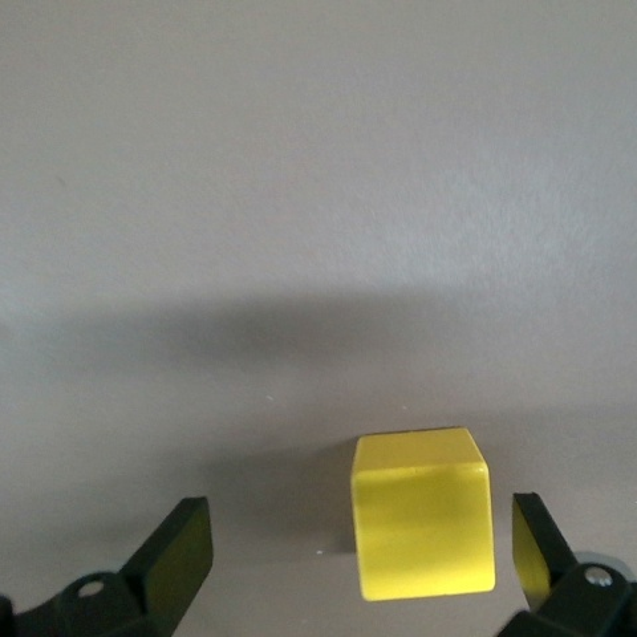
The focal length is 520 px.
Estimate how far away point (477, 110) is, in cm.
21.6
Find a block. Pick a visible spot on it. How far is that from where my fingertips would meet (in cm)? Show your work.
Where the fingertips would meet: pixel (362, 507), depth ≈ 16.4 cm
Block: pixel (420, 514), depth ≈ 18.3 cm
Forward = object depth − fingertip depth = 18.3 − 16.4 = 1.9 cm
Right of the fingertips ≈ 1.9 cm
Down from the fingertips ≈ 1.0 cm
Straight-line distance = √(forward² + right² + down²) = √(1.9² + 1.9² + 1.0²) = 2.9 cm
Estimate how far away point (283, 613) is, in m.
0.229
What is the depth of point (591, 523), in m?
0.228
